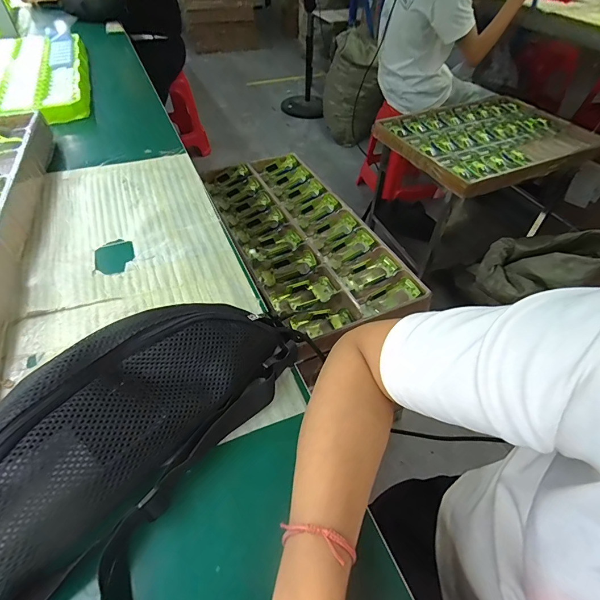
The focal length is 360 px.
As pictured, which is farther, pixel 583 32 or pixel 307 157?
pixel 307 157

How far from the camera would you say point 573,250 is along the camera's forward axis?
3.839 feet

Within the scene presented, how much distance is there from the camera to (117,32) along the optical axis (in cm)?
120.0

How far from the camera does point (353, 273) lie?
786 millimetres

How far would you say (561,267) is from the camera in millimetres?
1093

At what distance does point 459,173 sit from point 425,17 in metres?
0.586

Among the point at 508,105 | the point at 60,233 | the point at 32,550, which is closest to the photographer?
the point at 32,550

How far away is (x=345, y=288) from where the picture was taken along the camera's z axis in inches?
28.83

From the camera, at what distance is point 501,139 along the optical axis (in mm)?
1191

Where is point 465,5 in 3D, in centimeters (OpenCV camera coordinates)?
(52.6, -93.3, 115.4)

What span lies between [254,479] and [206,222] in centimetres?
35.8

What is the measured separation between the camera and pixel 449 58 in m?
1.400

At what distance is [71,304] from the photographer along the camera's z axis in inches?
16.36

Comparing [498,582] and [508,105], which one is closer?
[498,582]

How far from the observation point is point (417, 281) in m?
0.731

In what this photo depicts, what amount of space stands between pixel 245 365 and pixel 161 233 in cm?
26.8

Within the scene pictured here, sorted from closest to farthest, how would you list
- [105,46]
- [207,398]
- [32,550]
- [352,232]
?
[32,550] → [207,398] → [352,232] → [105,46]

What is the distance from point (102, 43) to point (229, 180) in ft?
2.183

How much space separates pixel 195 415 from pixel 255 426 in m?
0.056

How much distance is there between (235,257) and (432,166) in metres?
0.814

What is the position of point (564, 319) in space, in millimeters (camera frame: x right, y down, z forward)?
(126, 9, 173)

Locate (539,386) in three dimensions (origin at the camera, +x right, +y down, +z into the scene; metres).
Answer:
(0.113, 0.041, 0.172)

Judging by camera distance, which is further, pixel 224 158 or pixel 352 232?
pixel 224 158
